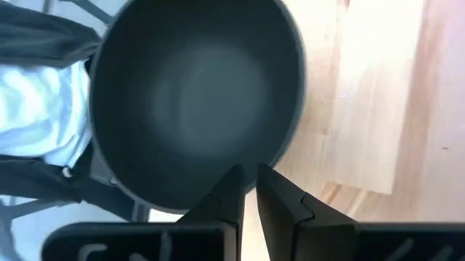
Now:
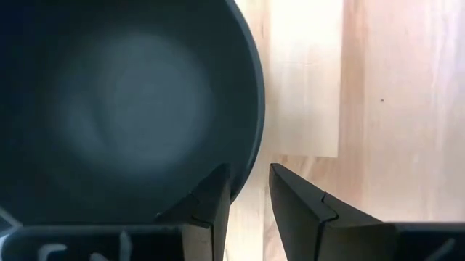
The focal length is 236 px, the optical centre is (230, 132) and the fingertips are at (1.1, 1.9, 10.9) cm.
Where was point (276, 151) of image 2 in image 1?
[330, 180]
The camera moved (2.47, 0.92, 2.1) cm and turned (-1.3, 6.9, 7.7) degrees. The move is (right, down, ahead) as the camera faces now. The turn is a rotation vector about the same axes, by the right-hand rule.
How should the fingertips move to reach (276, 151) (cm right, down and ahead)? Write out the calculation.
Same point in image 1: (330, 180)
Lens distortion: small
Corrected for the turn = (330, 180) rotated by (1.3, -6.9, -7.7) degrees = (303, 161)
Shift in x = 303 − 276 = 27 px
Pixels from centre = 303 − 230 = 73 px
Depth = (focal length × move right − pixels from centre × move ahead) ÷ shift = (236 × 2.47 − 73 × 2.1) ÷ 27 = (582.92 − 153.3) ÷ 27 = 429.62 ÷ 27 = 15.9 cm
Right of the camera = (x − centre x) × depth ÷ focal length = (276 − 230) × 15.9 ÷ 236 = 3.1 cm
Down from the camera = (y − centre y) × depth ÷ focal length = (151 − 132) × 15.9 ÷ 236 = 1.3 cm
From the fingertips = (right, down, depth) − fingertips = (3.1, 1.3, 15.9) − (1.1, 1.9, 10.9) = (2.0, -0.6, 5.0) cm
Between the fingers? no
